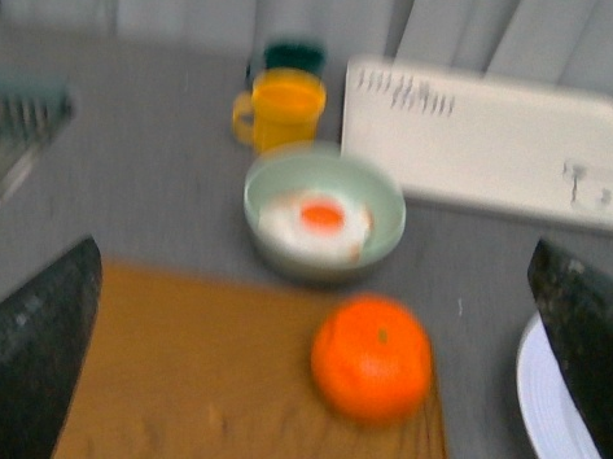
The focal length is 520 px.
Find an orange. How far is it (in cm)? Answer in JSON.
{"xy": [371, 348], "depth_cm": 31.2}
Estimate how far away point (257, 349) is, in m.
0.36
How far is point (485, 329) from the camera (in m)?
0.41
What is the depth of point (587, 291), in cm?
8.3
